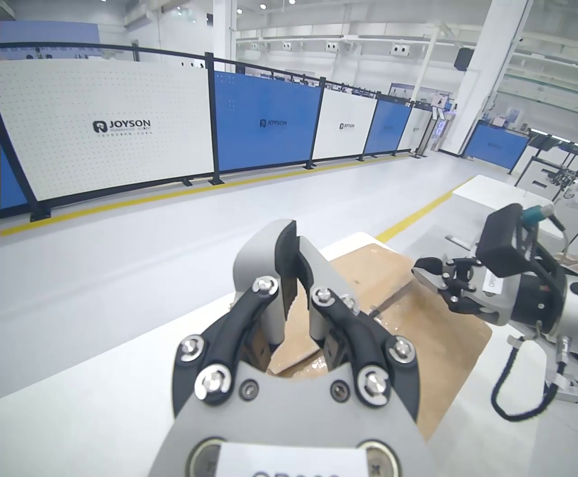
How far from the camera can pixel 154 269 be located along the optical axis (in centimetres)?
128.0

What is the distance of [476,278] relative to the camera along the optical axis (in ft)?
0.827

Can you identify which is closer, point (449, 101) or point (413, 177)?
point (413, 177)

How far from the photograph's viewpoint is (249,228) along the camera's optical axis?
69.79 inches

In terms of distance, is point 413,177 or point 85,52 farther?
point 413,177

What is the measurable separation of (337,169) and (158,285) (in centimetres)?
294.9

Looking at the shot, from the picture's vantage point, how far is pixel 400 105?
12.876 ft

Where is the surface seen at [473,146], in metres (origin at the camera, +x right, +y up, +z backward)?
(4.293, 2.220, -4.951)

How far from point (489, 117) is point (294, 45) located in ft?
17.429

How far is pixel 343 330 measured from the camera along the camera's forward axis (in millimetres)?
75

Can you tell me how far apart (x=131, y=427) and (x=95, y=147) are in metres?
2.074

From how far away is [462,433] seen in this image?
31.9cm

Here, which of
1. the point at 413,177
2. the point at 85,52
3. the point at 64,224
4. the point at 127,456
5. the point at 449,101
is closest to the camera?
the point at 127,456

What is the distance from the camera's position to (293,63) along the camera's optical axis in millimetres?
5912

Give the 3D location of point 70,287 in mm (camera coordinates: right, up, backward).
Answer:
(-1220, -263, -1094)

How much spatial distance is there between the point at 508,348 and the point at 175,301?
51.51 inches

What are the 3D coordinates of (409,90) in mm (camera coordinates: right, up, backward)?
(2887, 3738, -5239)

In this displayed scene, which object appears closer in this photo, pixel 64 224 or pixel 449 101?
pixel 64 224

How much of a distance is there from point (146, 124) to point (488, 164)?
23.021 feet

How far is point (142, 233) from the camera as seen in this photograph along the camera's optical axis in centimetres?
153.5

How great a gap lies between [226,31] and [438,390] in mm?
6279

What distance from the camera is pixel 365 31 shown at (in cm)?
510.7

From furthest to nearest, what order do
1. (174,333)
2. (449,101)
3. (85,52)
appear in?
(449,101) → (85,52) → (174,333)
